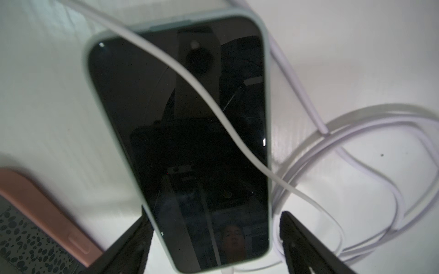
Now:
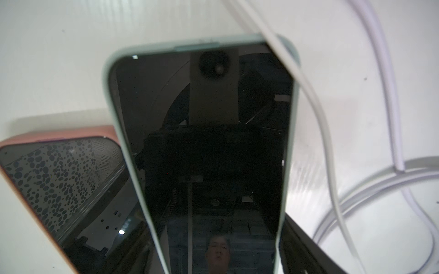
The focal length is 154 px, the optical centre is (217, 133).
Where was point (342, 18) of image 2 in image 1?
out of view
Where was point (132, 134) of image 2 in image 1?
moved
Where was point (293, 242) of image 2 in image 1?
on the gripper
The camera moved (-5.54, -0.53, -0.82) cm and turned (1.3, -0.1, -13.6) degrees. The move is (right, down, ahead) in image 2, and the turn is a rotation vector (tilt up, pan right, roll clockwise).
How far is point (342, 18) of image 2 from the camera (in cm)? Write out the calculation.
Match in image 1: out of view, so can't triangulate
Depth by eye ≈ 6.5 cm
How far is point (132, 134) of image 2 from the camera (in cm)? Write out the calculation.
Match in image 1: it moved, so can't triangulate
Depth by eye ≈ 7.4 cm
